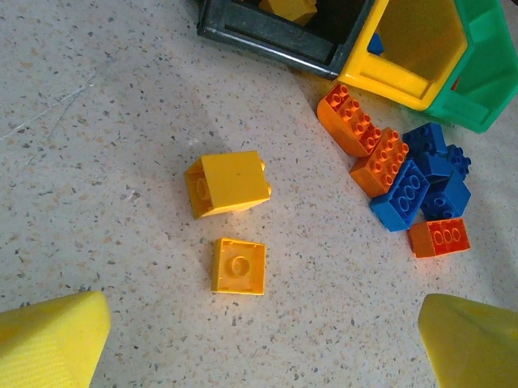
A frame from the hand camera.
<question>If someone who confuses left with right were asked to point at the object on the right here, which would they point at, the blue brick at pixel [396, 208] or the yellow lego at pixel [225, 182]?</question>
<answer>the yellow lego</answer>
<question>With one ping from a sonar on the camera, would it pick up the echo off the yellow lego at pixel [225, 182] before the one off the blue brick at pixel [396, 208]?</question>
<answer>yes</answer>
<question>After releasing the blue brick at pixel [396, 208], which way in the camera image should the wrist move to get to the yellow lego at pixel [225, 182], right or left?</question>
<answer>left</answer>
